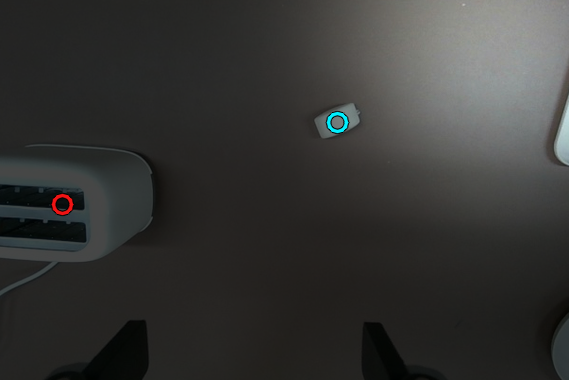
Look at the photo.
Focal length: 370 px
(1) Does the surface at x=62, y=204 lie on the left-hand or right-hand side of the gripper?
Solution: left
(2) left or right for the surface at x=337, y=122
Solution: right
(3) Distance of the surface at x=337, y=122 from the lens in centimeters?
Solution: 53.4 centimeters
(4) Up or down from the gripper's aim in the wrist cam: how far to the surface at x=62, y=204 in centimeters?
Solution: 3.6 centimeters up
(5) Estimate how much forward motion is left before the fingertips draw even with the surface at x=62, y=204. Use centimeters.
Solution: 30.8 centimeters
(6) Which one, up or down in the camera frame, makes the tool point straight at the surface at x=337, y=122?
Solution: up
